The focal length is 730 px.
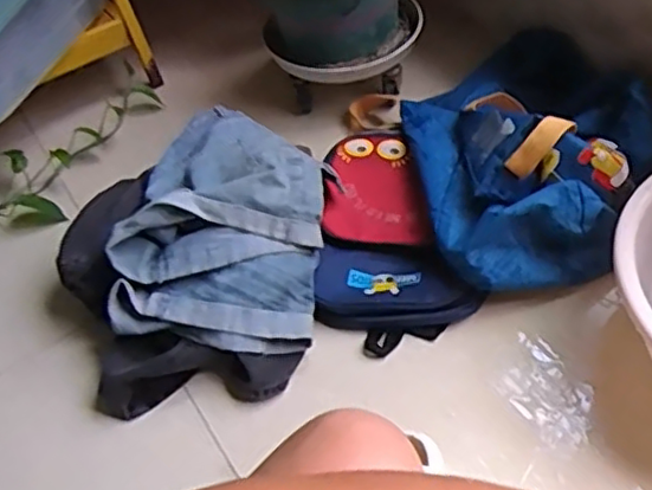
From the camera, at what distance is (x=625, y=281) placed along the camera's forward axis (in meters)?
0.78

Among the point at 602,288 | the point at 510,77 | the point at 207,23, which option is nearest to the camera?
the point at 602,288

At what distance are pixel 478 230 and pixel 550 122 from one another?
0.539 ft

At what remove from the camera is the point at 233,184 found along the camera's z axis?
0.96 m

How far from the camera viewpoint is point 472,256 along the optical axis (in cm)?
91.3

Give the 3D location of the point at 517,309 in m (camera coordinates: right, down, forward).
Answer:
(0.255, 0.082, 0.946)

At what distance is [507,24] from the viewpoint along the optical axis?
123.4 centimetres

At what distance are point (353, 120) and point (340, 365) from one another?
47.1 centimetres

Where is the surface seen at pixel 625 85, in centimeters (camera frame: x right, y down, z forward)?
(42.8, -22.6, 97.4)

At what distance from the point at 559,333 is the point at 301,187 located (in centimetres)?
38.3

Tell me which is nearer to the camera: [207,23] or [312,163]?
[312,163]

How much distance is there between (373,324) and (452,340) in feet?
0.34

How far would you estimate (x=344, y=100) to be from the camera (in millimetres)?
1245

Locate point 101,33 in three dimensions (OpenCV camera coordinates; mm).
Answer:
(-381, -369, 1276)

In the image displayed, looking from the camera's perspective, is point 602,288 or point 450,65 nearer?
point 602,288

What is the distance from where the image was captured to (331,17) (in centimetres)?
114.9

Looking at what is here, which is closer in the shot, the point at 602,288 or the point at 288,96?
the point at 602,288

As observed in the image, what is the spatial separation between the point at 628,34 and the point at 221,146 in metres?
0.65

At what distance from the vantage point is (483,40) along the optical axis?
1276 mm

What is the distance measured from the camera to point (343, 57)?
120.4 cm

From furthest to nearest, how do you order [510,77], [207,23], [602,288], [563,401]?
[207,23]
[510,77]
[602,288]
[563,401]

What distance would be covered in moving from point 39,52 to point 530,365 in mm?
840

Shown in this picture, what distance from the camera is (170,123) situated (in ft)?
4.38
